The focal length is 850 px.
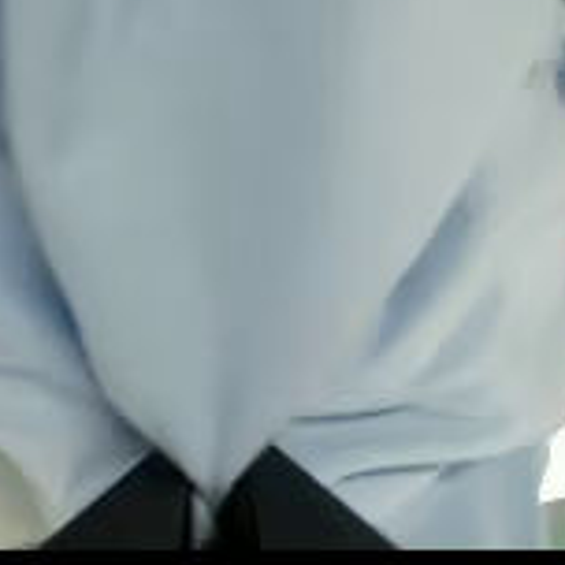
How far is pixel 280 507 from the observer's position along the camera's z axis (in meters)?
0.147

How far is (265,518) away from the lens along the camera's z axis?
0.144m

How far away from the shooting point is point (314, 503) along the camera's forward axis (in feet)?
0.493

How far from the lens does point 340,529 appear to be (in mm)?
140

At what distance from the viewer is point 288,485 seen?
15.8 centimetres

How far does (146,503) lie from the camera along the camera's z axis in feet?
0.479
